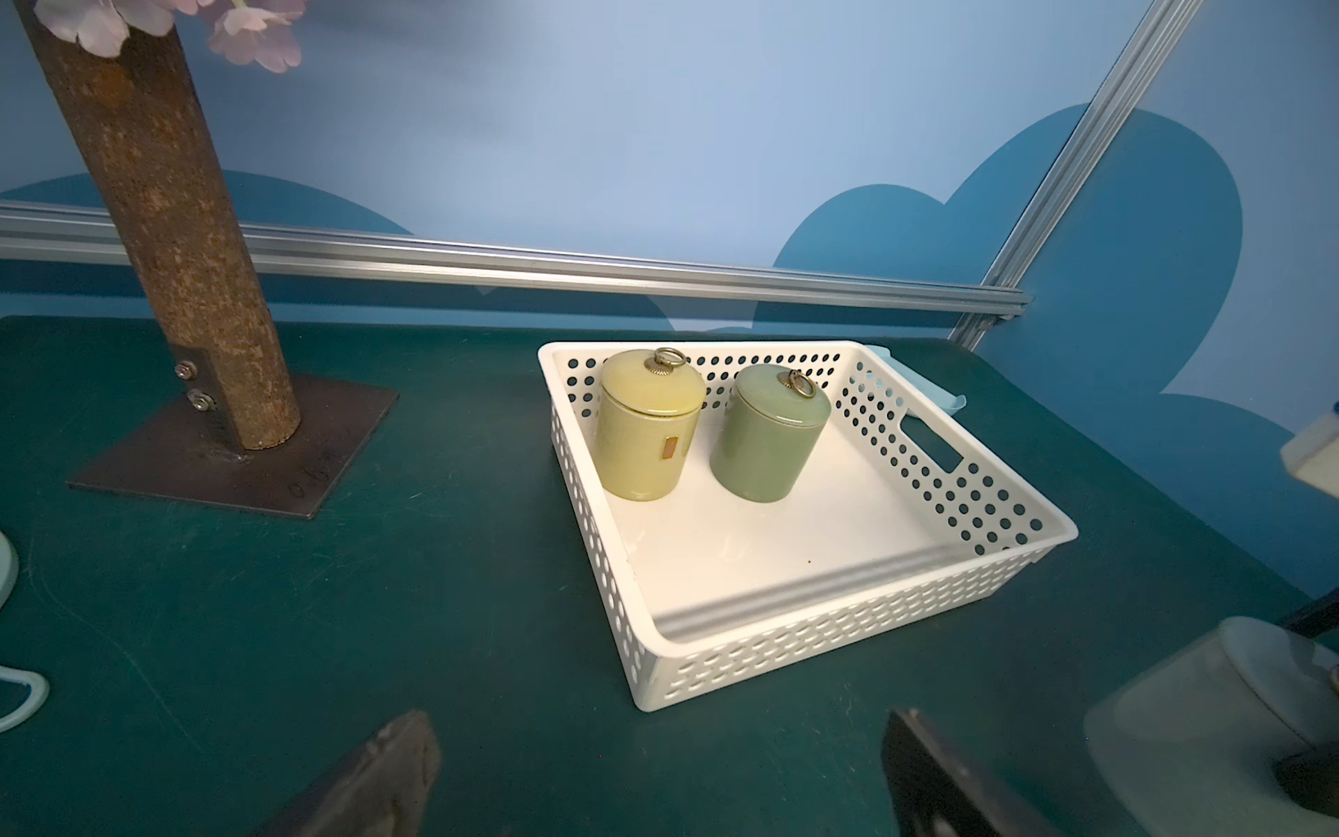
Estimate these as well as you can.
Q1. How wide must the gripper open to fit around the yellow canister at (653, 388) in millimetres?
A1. About 70 mm.

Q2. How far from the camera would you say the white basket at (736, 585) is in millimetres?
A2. Estimated at 329 mm.

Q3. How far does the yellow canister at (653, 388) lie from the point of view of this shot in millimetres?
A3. 325 mm.

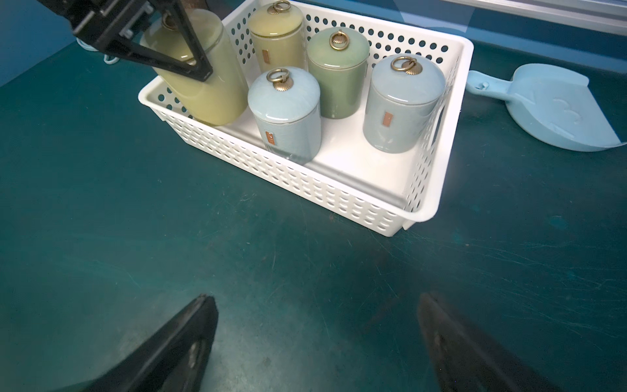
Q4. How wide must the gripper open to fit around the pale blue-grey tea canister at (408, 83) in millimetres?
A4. About 77 mm.

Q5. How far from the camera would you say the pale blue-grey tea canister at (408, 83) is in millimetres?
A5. Estimated at 241 mm.

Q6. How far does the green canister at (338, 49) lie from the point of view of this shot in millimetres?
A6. 271 mm.

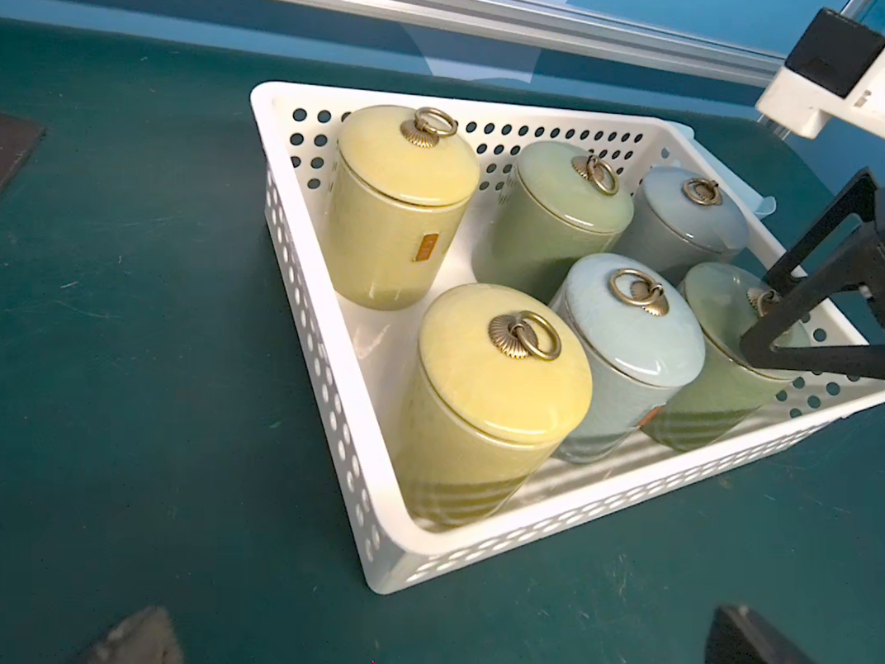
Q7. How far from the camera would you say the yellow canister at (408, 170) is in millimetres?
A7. Estimated at 280 mm.

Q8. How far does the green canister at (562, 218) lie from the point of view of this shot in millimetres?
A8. 315 mm.

